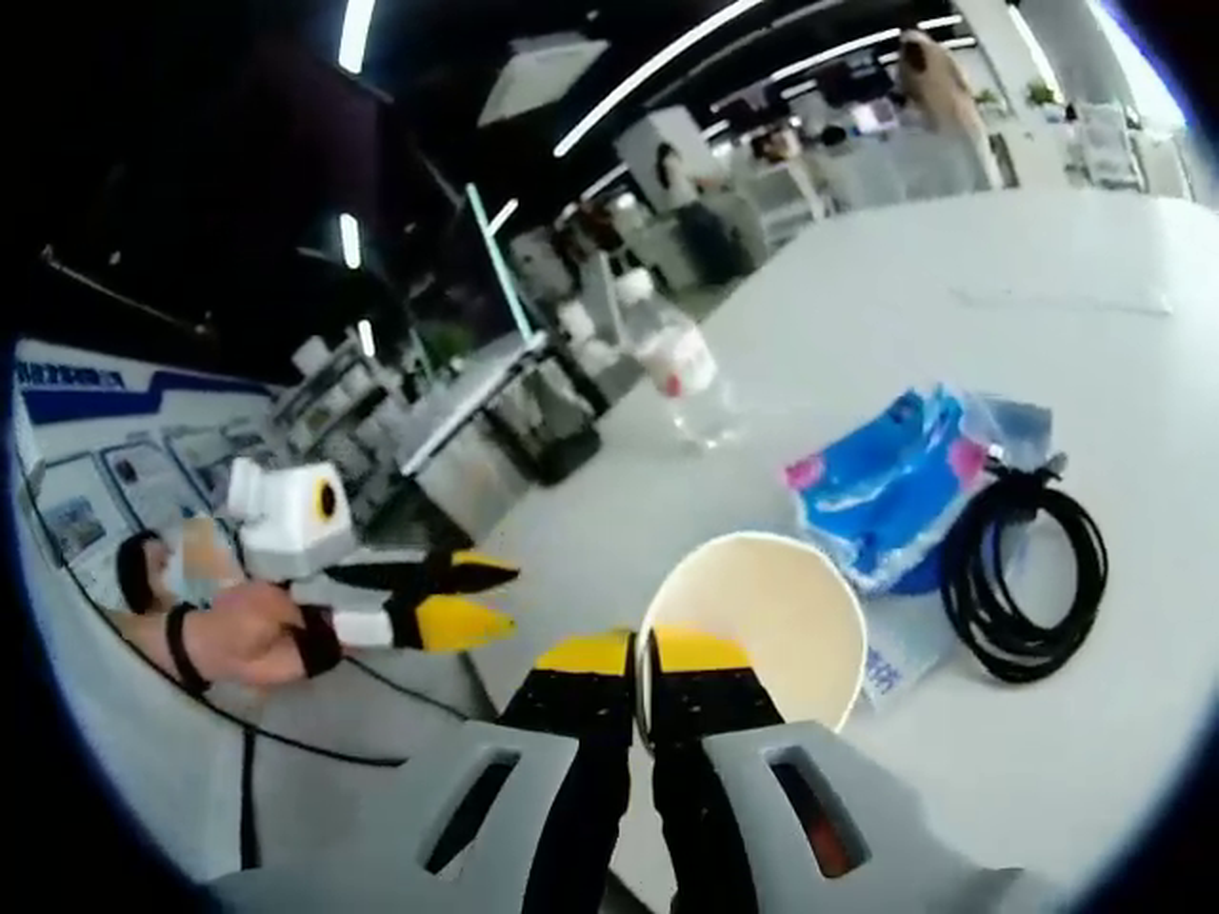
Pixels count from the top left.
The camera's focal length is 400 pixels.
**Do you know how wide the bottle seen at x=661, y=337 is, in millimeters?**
56 mm

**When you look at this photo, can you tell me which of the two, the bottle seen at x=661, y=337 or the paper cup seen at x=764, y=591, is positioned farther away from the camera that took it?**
the bottle

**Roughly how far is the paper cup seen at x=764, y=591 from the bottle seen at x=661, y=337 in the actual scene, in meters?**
0.24 m

